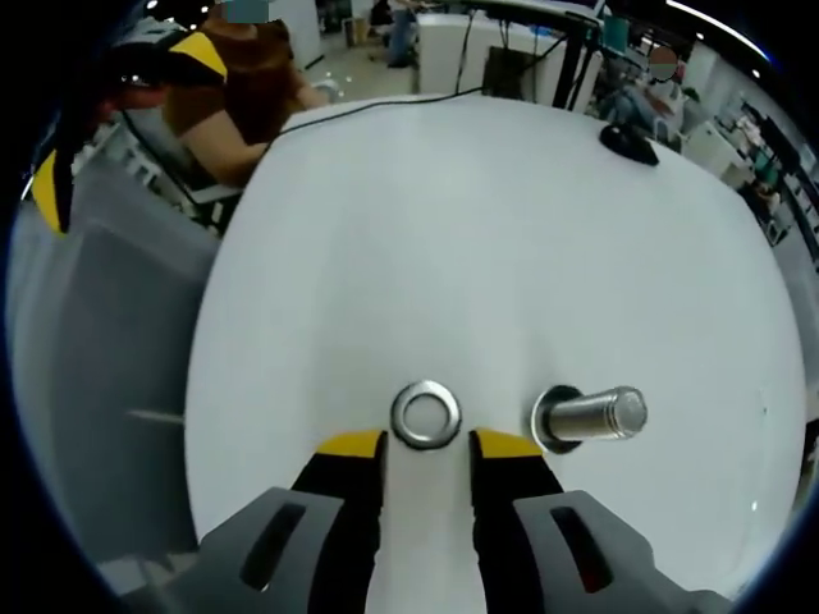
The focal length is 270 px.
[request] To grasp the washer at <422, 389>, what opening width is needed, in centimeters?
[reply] 3.5
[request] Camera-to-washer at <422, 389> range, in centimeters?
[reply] 13.7
